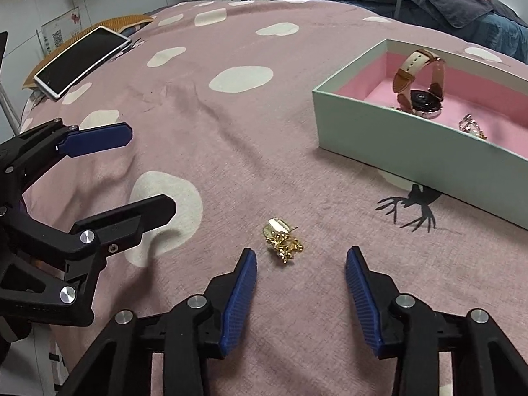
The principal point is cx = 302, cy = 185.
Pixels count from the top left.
[request] Assuming the axes x right, y down, z forward, what is the location of the gold earring in cm relative to the camera?
[reply] (-1.1, 2.9, 13.7)
